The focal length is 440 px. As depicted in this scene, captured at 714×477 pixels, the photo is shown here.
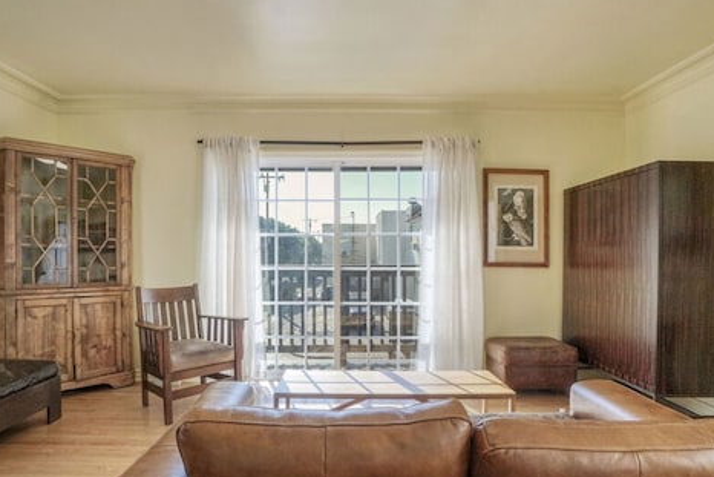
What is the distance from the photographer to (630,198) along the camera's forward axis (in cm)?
295

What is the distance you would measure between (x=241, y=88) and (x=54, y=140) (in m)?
1.75

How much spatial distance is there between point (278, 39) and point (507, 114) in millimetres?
2173

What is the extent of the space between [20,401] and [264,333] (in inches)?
70.0

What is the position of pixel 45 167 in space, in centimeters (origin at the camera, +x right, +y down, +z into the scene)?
(-236, -53, 338)

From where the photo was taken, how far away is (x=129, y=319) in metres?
3.74

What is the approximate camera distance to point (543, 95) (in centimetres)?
390

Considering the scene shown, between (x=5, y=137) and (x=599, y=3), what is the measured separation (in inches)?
159

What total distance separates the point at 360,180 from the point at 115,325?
2.41 metres

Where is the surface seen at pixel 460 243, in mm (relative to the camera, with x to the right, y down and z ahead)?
(887, 48, 3820)

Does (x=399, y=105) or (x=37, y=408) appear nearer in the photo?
(x=37, y=408)

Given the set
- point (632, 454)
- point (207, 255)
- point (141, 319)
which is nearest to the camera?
point (632, 454)

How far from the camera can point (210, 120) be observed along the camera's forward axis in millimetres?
3964

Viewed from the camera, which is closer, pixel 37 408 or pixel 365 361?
pixel 37 408

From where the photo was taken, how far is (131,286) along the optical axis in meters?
3.79

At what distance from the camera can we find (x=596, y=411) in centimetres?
158

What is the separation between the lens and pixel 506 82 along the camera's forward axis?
3594mm

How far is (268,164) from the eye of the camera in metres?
4.02

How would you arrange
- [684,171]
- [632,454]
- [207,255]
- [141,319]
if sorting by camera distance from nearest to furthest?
[632,454], [684,171], [141,319], [207,255]

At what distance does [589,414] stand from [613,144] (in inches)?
125

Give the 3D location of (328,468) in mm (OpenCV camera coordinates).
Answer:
(-60, 483, 905)

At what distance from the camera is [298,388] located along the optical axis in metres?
2.48

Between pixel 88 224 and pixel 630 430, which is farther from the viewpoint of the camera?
pixel 88 224
